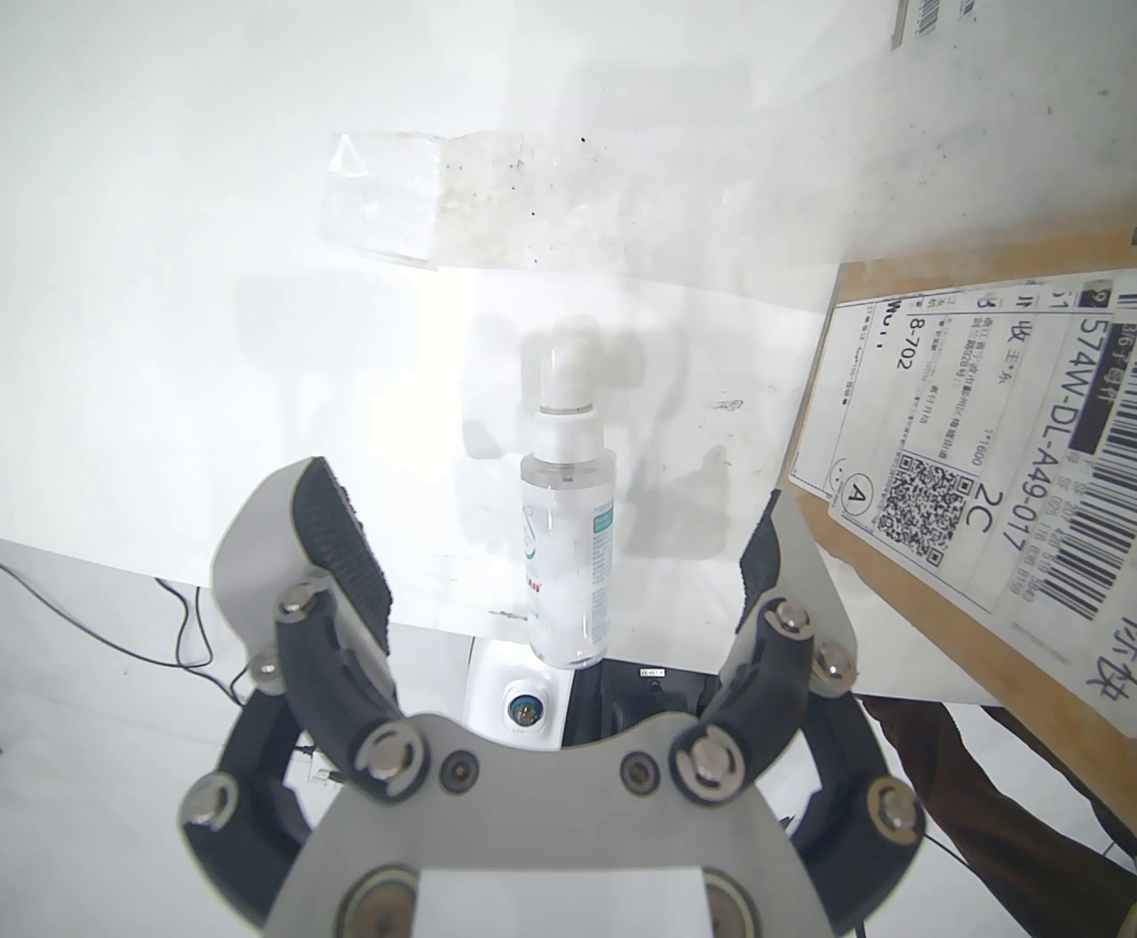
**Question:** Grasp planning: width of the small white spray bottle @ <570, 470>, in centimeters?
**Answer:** 3.6 centimeters

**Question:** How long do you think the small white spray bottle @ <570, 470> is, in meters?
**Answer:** 0.153 meters

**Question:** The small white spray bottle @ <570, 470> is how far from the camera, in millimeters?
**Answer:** 168 millimeters

